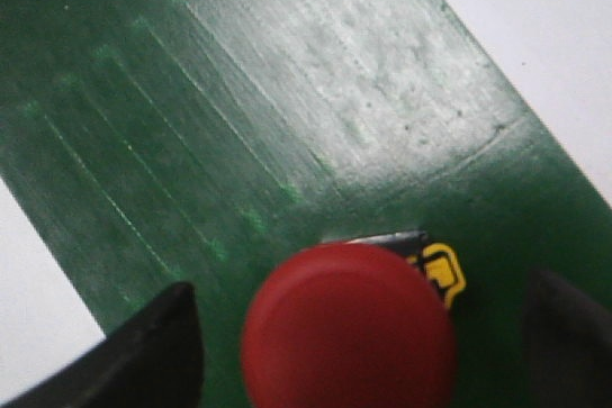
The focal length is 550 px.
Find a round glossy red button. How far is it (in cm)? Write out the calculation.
Position in the image: (349, 343)
Edges: (241, 341), (453, 341)
Apparent size = 453 - 241 = 212 px
Physical size ≈ 4.7 cm
Depth = focal length × physical size / apparent size = 550 × 4.7 / 212 = 12.2 cm
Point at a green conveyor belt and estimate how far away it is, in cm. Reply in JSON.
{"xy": [225, 114], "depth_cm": 17.6}
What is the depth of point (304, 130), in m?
0.17
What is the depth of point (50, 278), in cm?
25.4
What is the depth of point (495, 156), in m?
0.17
